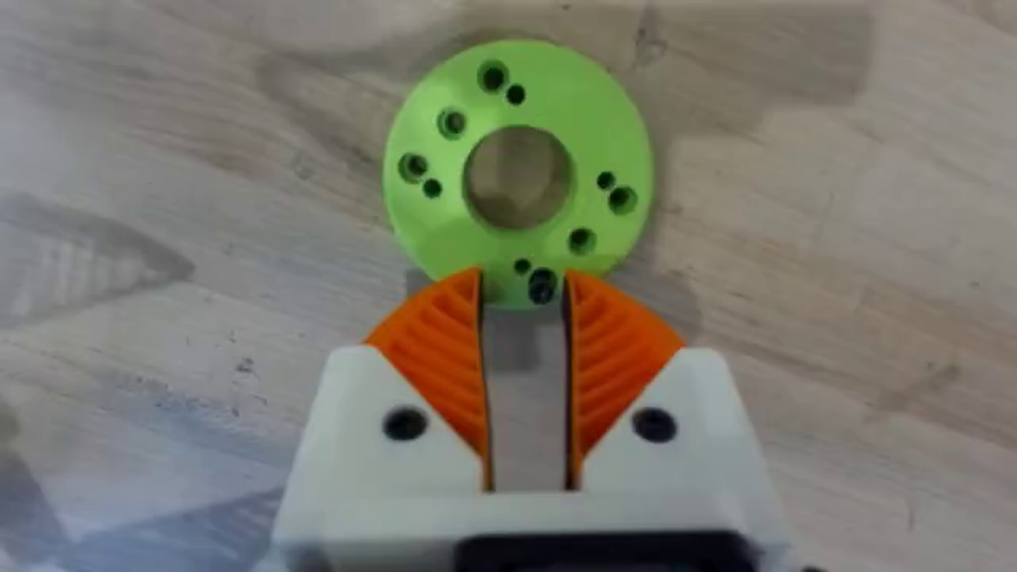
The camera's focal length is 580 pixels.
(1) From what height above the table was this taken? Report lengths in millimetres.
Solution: Approx. 210 mm
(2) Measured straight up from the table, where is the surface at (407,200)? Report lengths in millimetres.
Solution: Approx. 43 mm
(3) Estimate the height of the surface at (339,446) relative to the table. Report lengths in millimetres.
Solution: Approx. 117 mm
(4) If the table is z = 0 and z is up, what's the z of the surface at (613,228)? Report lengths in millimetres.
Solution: Approx. 35 mm
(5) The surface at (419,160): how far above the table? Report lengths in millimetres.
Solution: Approx. 36 mm
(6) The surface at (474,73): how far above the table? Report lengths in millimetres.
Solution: Approx. 25 mm
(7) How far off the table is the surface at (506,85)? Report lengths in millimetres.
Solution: Approx. 21 mm
